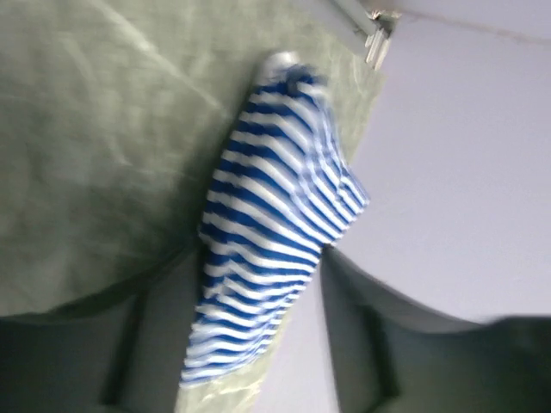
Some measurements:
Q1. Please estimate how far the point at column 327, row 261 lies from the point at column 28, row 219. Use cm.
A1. about 10.1 centimetres

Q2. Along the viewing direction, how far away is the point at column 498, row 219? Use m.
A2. about 0.315 metres

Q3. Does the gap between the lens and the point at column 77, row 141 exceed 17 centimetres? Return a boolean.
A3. false

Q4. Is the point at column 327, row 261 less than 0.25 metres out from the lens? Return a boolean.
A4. true

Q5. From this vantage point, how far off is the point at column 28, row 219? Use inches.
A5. about 4.1 inches

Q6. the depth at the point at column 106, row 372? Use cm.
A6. about 6.5 centimetres

